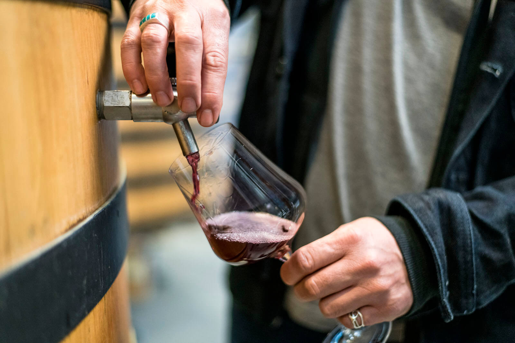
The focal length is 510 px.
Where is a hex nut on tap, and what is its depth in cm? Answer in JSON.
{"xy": [116, 105], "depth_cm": 40.1}
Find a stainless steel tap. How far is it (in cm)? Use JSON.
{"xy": [148, 113], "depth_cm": 41.0}
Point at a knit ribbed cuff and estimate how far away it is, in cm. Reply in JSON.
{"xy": [414, 260], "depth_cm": 48.5}
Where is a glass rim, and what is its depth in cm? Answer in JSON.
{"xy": [205, 153], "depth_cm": 44.5}
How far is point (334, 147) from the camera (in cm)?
67.2
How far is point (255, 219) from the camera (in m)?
0.46
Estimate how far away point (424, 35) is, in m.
0.63
